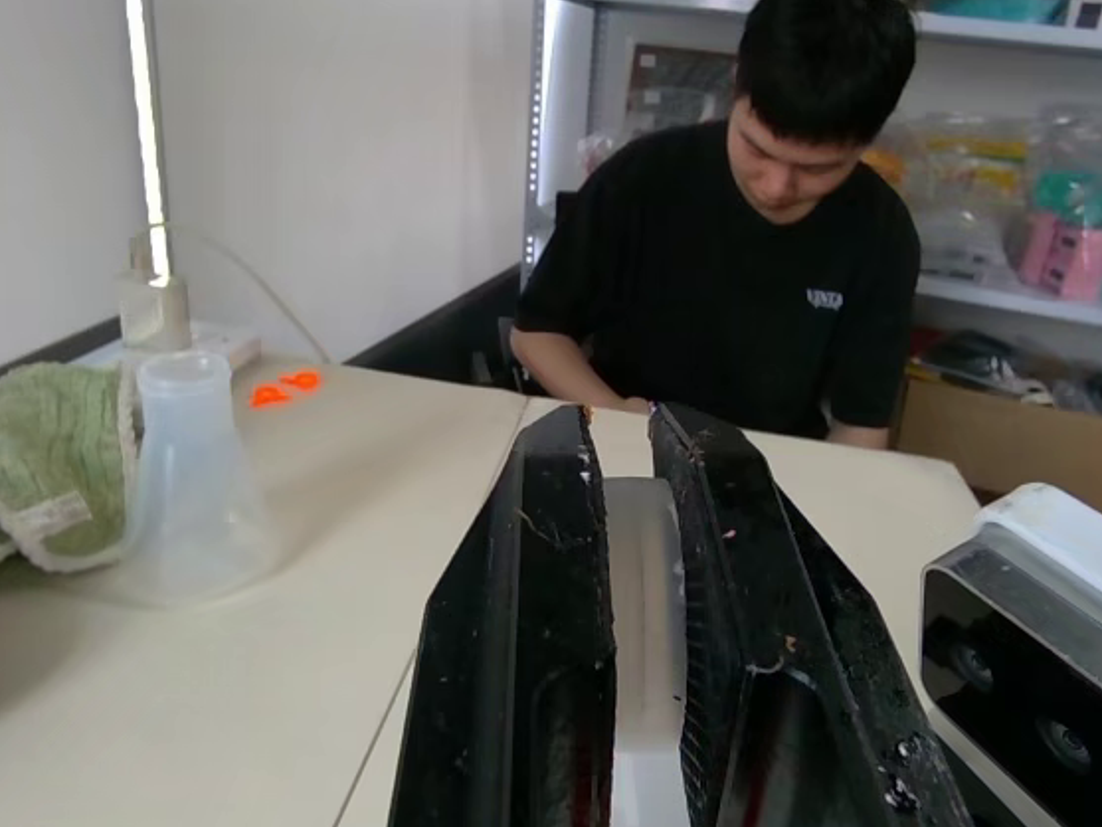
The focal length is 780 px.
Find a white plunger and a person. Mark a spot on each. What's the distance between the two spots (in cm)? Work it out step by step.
White plunger: pixel (642, 640), depth ≈ 7.8 cm
Person: pixel (754, 275), depth ≈ 97.3 cm
Gap across the image ≈ 29.2 cm
Depth gap = 97.3 − 7.8 = 89.5 cm
Straight-line distance = √(gap across the image² + depth gap²) = √(29.2² + 89.5²) = 94.1 cm
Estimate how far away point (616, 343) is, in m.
1.055
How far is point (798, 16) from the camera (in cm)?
75.5
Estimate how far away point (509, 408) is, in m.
0.729
